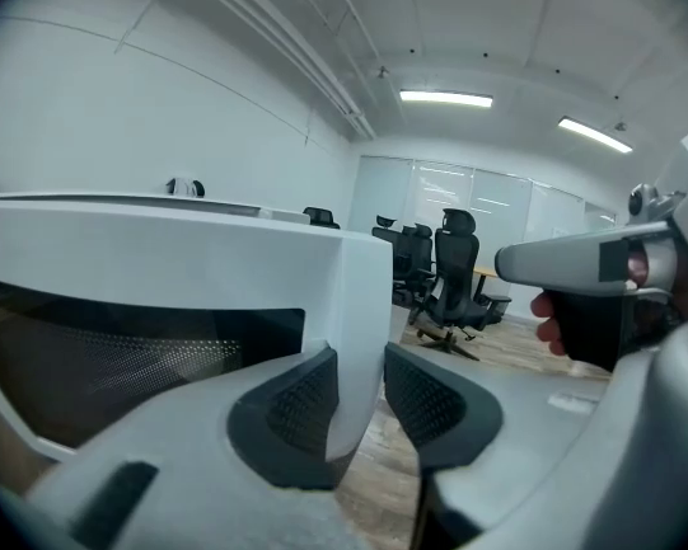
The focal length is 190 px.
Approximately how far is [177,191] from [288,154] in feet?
4.96

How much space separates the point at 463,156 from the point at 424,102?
1247 mm

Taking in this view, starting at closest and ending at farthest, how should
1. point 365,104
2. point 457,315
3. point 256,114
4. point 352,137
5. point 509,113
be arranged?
point 457,315, point 256,114, point 509,113, point 365,104, point 352,137

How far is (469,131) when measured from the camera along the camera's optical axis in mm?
2423

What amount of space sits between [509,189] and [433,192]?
4.365 ft

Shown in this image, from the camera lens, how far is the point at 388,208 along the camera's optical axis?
333.5cm

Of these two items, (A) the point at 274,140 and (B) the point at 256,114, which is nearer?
(B) the point at 256,114

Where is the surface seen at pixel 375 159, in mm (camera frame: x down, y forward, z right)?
(-2209, 3256, 598)

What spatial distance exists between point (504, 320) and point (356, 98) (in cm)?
462.1

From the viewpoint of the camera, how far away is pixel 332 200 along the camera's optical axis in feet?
11.45

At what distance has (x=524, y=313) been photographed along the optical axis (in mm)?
2579

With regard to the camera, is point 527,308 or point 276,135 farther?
point 527,308

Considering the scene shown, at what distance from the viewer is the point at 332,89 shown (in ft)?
6.13

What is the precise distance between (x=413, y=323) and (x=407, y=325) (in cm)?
10.6

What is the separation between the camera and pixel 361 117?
2449 millimetres

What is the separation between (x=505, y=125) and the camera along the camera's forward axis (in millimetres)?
2106

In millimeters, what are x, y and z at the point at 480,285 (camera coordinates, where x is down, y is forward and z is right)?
(166, 2270, 1834)

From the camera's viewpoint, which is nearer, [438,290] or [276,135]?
[438,290]

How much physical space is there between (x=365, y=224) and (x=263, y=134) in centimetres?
232.1

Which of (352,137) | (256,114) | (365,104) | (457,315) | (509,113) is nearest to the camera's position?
(457,315)

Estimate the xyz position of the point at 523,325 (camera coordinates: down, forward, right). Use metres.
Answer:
(0.908, 2.431, 2.936)

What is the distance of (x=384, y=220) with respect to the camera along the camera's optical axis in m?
2.85

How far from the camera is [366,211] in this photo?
11.537ft
